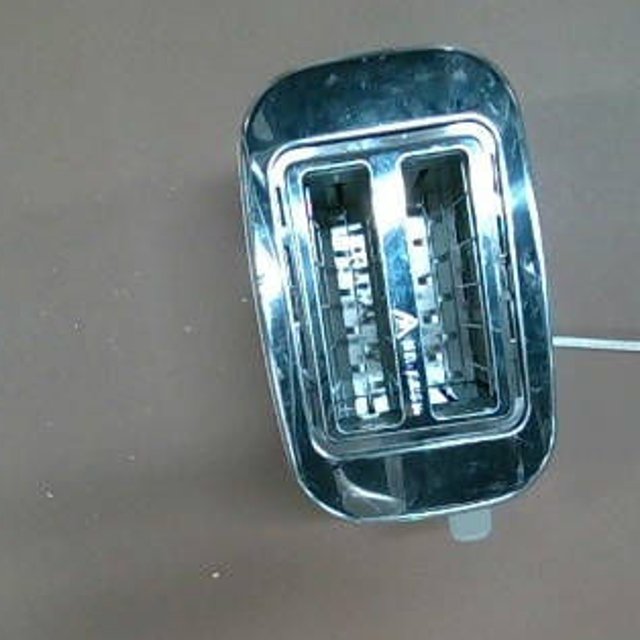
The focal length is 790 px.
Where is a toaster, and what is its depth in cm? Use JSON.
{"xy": [398, 290], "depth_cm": 42.0}
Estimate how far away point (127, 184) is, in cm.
58.9
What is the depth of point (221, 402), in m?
0.61
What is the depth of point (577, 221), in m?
0.59
